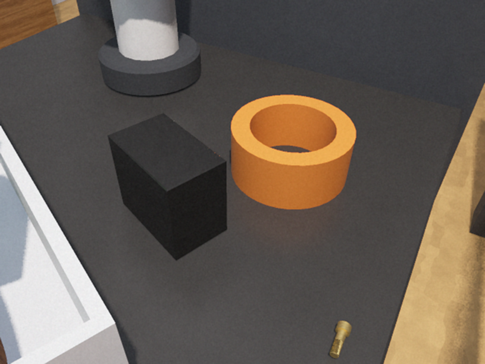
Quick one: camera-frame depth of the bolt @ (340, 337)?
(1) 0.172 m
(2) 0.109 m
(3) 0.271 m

3

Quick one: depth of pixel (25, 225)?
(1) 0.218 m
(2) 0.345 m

2

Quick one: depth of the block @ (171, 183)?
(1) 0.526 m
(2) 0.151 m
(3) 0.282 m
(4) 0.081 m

3

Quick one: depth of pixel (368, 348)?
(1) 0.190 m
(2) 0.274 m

2

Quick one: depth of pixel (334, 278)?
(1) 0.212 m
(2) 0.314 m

2

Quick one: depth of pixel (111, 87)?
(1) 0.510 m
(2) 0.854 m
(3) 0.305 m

1

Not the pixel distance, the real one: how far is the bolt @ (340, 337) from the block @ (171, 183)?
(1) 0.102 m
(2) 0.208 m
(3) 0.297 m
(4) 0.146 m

4

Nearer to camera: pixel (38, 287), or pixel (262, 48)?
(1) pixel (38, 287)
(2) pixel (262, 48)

1

